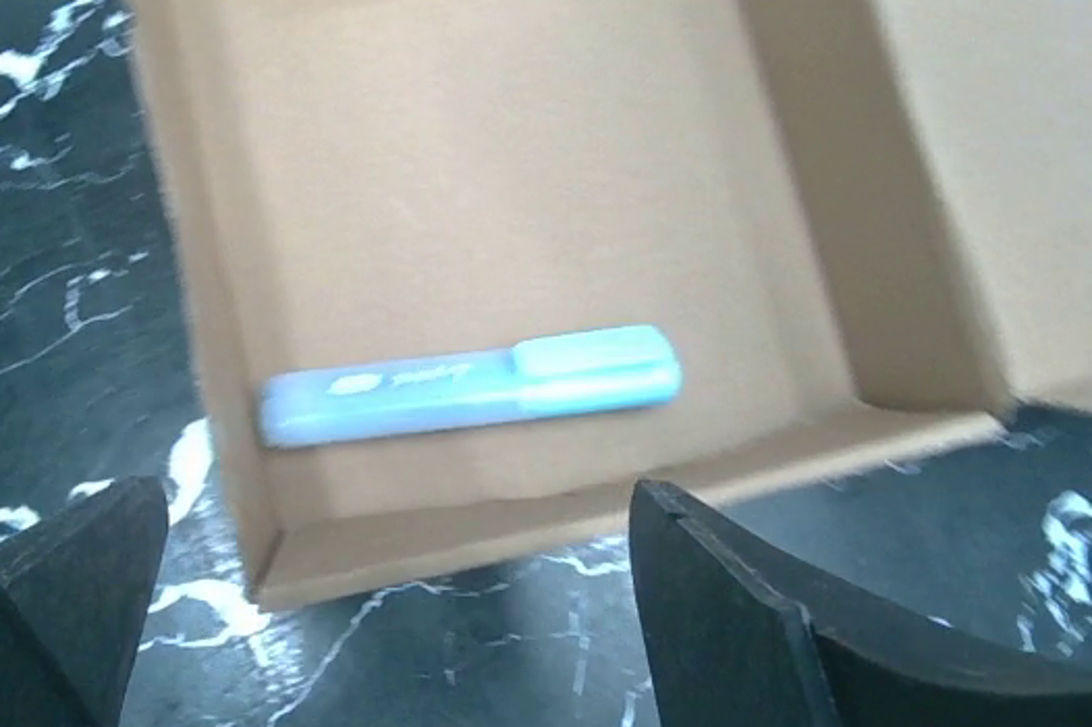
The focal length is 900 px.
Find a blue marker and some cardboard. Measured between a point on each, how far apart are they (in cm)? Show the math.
Blue marker: at (603, 368), depth ≈ 25.3 cm
Cardboard: at (879, 133), depth ≈ 23.5 cm
Difference in the image plane ≈ 9.2 cm
Depth difference = 25.3 - 23.5 = 1.8 cm
Total distance = √(difference in the image plane² + depth difference²) = √(9.2² + 1.8²) = 9.4 cm
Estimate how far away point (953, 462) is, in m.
0.27
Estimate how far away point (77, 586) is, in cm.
11.3
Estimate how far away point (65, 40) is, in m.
0.28
